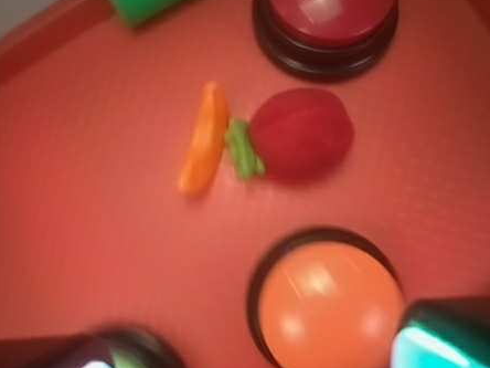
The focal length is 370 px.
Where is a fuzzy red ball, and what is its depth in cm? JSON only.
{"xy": [304, 132], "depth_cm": 19.7}
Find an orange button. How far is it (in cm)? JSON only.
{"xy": [328, 312], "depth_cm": 18.4}
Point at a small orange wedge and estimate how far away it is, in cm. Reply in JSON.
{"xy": [203, 139], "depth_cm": 21.5}
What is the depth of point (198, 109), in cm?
23.4
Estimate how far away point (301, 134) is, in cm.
19.8
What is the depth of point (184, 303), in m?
0.228
